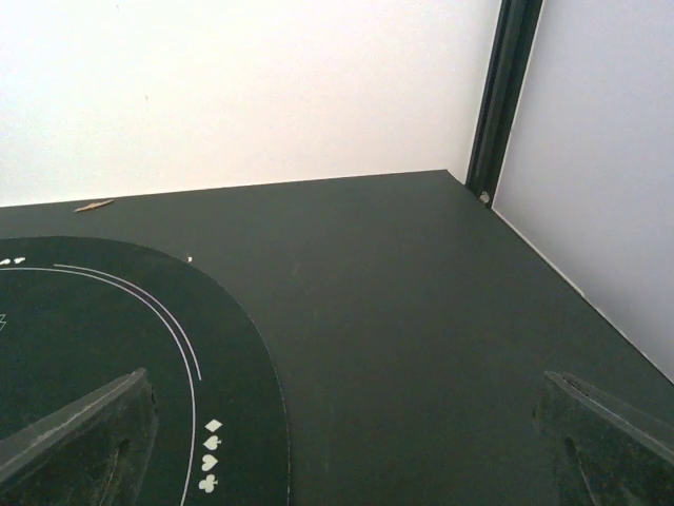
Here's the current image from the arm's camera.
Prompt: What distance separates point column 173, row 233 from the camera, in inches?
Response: around 16.0 inches

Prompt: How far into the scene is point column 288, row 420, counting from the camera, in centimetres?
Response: around 23.9 centimetres

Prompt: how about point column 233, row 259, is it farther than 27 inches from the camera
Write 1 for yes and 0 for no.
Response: 0

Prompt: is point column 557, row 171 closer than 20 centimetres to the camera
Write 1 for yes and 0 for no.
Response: 0

